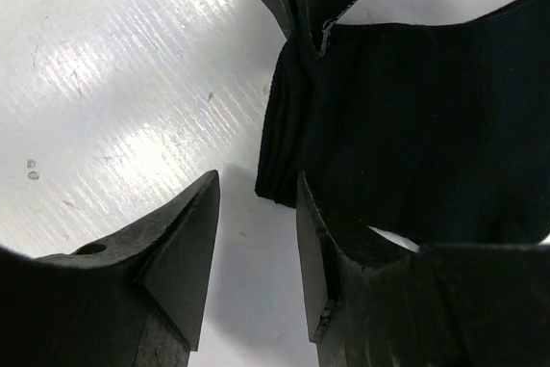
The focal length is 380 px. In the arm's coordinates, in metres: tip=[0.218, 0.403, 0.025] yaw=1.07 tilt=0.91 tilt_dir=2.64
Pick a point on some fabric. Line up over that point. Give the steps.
Fabric: at (429, 132)
Where the gripper would land: (257, 180)
Error right in the picture ~ 0.072 m
Error up in the picture ~ 0.020 m
Picture right, in the arm's axes = (cos(yaw), sin(yaw)) = (cos(1.07), sin(1.07)) = (0.480, 0.877)
Picture up, in the arm's axes = (-sin(yaw), cos(yaw)) = (-0.877, 0.480)
Move = error right * picture right + error up * picture up = 0.072 * (0.480, 0.877) + 0.020 * (-0.877, 0.480) = (0.017, 0.073) m
Target = tip + move = (0.218, 0.403) + (0.017, 0.073) = (0.235, 0.476) m
Length of the move = sqrt(0.017**2 + 0.073**2) = 0.075 m
Already lined up (within 0.02 m)? 0.075 >= 0.02, so no
